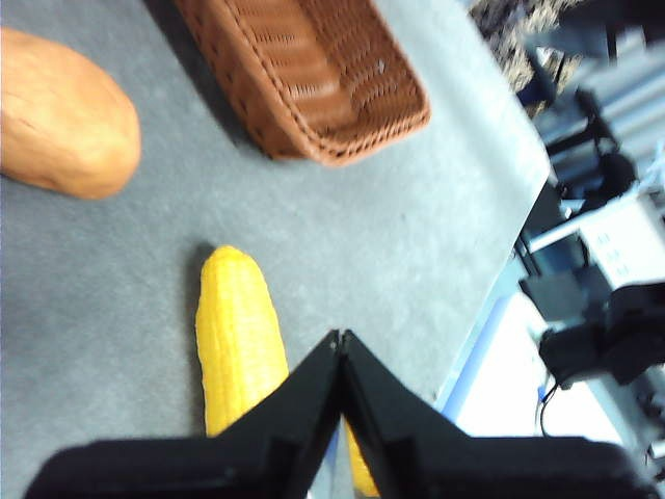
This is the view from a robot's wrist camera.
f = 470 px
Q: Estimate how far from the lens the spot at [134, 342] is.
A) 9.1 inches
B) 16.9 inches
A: A) 9.1 inches
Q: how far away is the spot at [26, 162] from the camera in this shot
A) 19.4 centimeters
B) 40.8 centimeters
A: A) 19.4 centimeters
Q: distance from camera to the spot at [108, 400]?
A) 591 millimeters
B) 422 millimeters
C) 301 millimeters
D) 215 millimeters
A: D) 215 millimeters
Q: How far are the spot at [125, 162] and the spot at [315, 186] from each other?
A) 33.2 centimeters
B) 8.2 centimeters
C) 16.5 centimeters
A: C) 16.5 centimeters
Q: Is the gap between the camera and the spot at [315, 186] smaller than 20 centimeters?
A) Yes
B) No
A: B) No
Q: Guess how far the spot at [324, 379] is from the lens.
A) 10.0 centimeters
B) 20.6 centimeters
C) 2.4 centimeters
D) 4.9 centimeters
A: A) 10.0 centimeters
